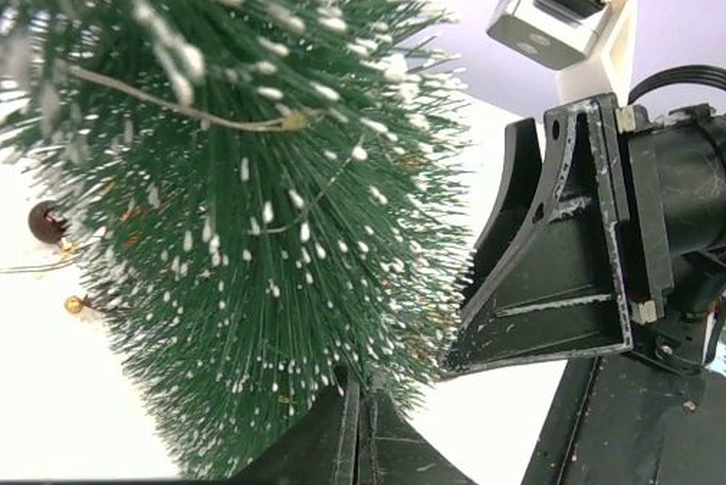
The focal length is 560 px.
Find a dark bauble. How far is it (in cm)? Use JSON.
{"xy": [48, 225], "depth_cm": 46.4}
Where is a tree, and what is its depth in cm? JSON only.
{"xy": [239, 133], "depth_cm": 10.2}
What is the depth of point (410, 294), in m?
0.140
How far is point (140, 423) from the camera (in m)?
0.391
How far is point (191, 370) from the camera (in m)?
0.146
